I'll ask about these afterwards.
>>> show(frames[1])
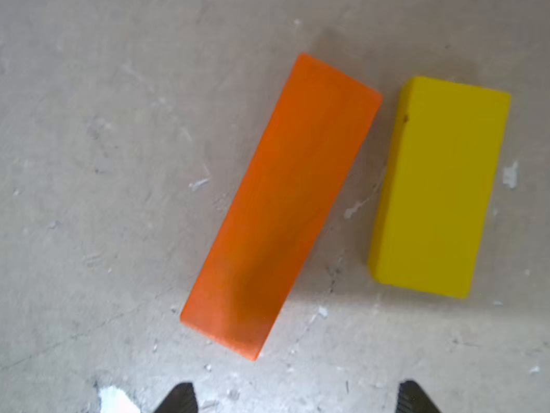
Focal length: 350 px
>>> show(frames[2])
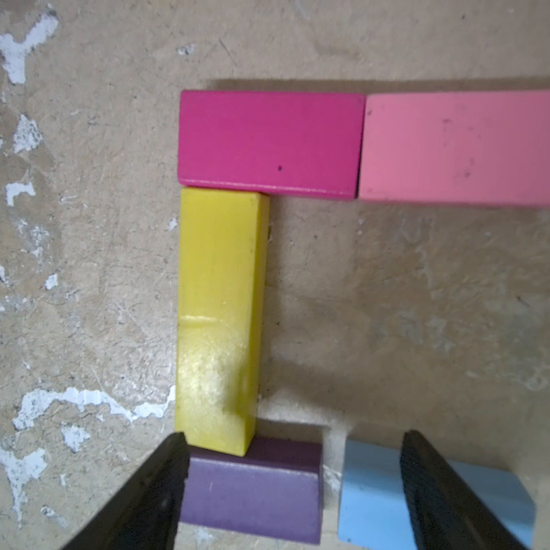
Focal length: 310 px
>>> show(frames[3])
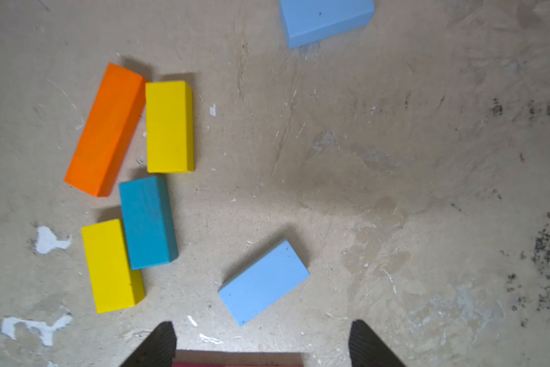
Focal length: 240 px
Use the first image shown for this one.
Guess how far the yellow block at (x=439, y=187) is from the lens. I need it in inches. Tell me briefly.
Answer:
Looking through the camera, the yellow block at (x=439, y=187) is about 4.2 in away.
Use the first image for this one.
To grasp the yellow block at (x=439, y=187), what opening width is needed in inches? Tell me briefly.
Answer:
The true width of the yellow block at (x=439, y=187) is 1.3 in.
